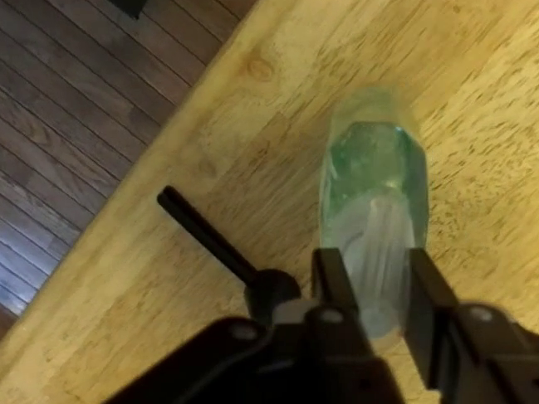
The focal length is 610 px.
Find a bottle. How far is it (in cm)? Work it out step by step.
Position in the image: (375, 178)
Endpoints: (320, 218), (427, 218)
Apparent span = 427 - 320 = 107 px
Actual span: about 3.4 cm
Distance from the camera = focal length * actual span / apparent span = 610 * 3.4 / 107 = 19.4 cm
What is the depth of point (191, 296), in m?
0.40
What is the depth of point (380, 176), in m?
0.20
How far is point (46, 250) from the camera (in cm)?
152.4
